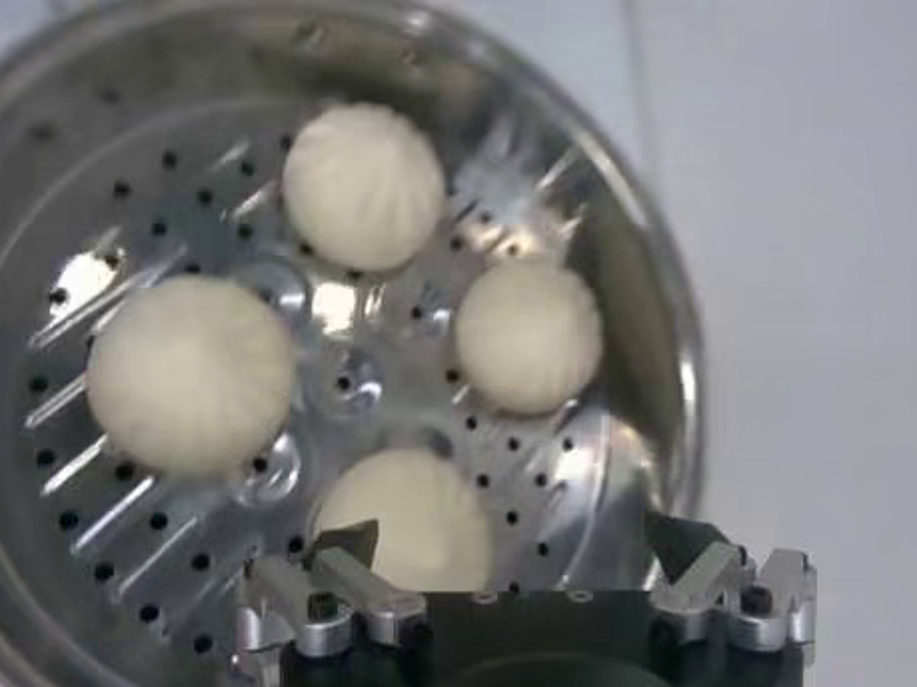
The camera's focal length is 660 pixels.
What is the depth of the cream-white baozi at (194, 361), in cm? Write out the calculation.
Physical span ≈ 7.3 cm
Opposite edges: (167, 469), (215, 278)
Span in pixels = √((215 − 167)² + (469 − 278)²) = 197 px
Distance = focal length × physical span / span in pixels = 660 × 7.3 / 197 = 24.5 cm
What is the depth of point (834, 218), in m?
0.45
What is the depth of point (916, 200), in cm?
45.7
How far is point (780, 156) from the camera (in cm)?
49.4
